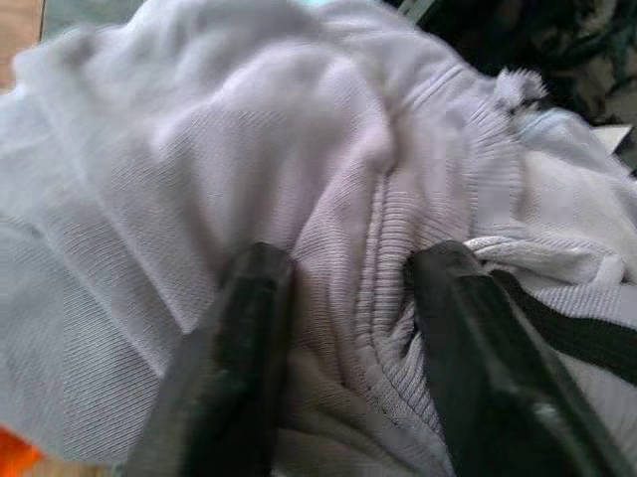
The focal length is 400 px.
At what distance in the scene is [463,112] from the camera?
5.30 inches

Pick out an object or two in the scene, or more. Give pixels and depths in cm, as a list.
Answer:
- lavender garment (200, 179): 9.1 cm

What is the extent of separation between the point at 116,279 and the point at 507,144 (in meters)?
0.113

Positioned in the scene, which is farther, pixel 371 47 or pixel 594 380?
pixel 371 47

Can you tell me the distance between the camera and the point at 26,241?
8.7 cm

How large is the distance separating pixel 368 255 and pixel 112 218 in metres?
0.056

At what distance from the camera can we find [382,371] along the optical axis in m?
0.086

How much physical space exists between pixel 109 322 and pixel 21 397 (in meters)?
0.023

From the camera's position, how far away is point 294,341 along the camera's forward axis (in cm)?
8.9

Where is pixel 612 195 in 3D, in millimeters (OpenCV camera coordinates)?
(88, -11, 120)

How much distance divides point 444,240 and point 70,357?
8.7 cm

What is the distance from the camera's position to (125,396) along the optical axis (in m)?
0.079

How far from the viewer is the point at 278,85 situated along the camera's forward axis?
10.9cm

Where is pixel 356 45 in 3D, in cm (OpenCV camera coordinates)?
(1.4, -7.0, 15.0)

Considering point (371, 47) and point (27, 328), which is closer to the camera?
point (27, 328)

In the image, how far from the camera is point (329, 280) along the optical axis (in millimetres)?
92

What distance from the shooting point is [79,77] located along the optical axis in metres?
0.114
